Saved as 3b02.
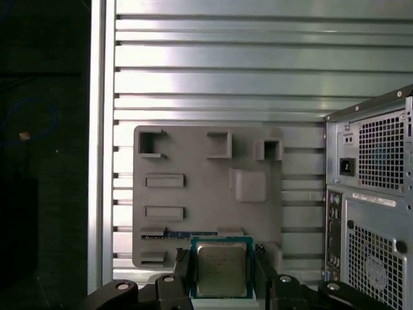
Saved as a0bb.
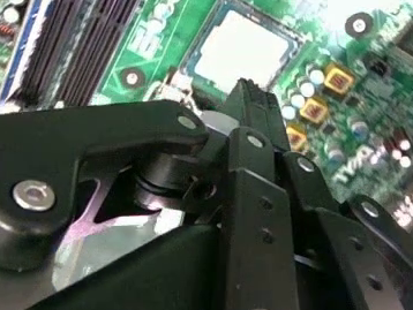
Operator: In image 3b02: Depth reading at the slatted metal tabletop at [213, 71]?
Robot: The camera sees the slatted metal tabletop at [213, 71] at a depth of 39.1 centimeters.
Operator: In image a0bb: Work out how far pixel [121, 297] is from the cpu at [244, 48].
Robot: Measured point to point, pixel [121, 297] and the cpu at [244, 48] are 15.2 centimeters apart.
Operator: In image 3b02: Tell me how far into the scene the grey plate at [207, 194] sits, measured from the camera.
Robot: Measured from the camera, the grey plate at [207, 194] is 37.9 centimeters away.
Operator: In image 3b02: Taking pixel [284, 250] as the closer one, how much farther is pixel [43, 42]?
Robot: The depth offset of pixel [43, 42] relative to pixel [284, 250] is 86.2 centimeters.
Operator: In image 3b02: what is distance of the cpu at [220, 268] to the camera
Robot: The distance between the lens and the cpu at [220, 268] is 14.9 centimeters.
